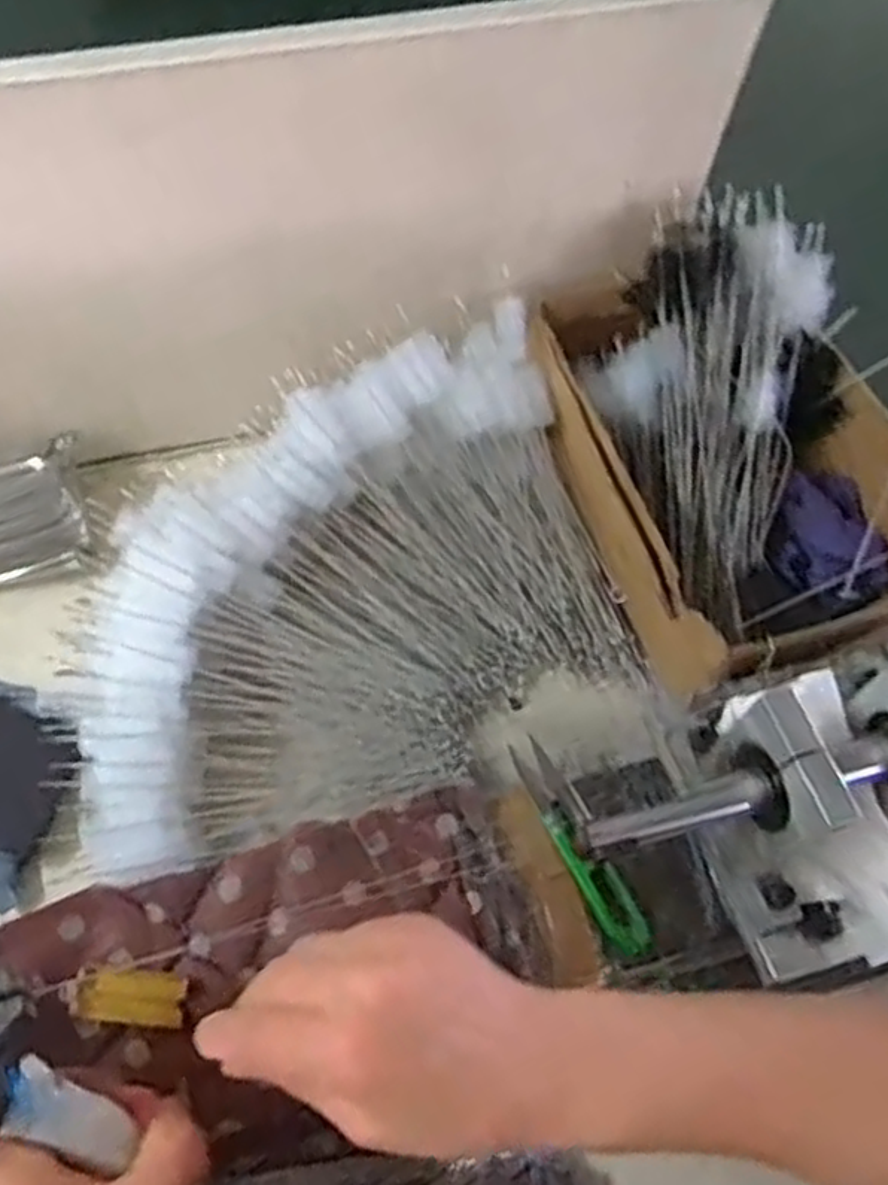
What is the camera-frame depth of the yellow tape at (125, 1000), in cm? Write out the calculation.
Edges: (74, 994), (186, 1002)
Actual size across the view ≈ 5.1 cm
Size in pixels = √((186 - 74)² + (1002 - 994)²) = 112 px
Focal length ≈ 970 px
Depth = focal length × actual size / size in pixels = 970 × 5.1 / 112 = 44.2 cm
